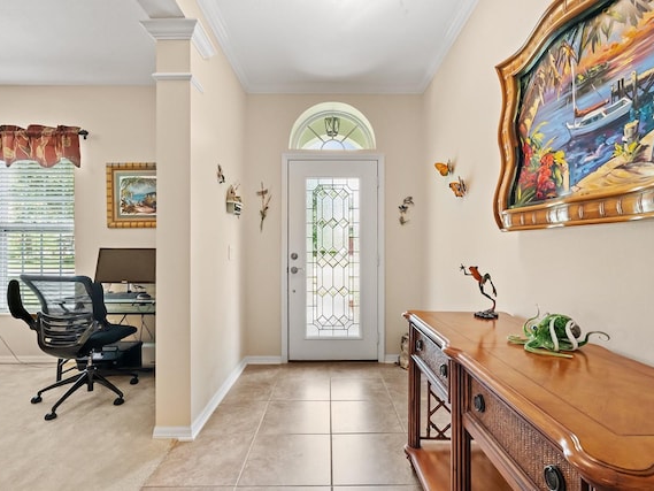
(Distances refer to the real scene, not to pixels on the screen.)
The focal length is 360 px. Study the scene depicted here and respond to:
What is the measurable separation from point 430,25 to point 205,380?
295 cm

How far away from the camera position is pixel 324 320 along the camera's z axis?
3.63m

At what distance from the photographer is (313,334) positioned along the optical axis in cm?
363

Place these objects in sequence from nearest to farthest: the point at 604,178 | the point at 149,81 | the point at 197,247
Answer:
the point at 604,178 → the point at 197,247 → the point at 149,81

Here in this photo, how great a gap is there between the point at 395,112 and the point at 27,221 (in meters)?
3.86

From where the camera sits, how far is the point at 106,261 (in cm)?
335

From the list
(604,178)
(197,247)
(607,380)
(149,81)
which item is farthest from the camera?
(149,81)

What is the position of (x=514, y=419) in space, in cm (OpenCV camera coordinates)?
(47, 44, 90)

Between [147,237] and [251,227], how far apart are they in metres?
1.02

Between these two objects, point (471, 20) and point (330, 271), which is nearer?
point (471, 20)

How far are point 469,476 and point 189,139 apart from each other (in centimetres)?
214

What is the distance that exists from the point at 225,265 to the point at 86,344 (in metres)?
1.14

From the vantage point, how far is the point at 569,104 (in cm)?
130

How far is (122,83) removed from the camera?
3563mm

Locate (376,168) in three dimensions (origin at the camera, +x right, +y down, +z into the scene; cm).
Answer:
(49, -77, 359)

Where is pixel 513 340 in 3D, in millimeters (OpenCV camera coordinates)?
(643, 330, 1234)

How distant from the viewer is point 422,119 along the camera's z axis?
357cm

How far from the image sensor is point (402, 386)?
9.72 ft

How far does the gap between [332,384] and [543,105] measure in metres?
2.48

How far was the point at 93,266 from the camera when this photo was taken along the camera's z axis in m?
3.59

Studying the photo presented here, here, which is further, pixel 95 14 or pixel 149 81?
pixel 149 81

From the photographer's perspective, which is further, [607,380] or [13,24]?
[13,24]

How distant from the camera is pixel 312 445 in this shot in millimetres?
2111
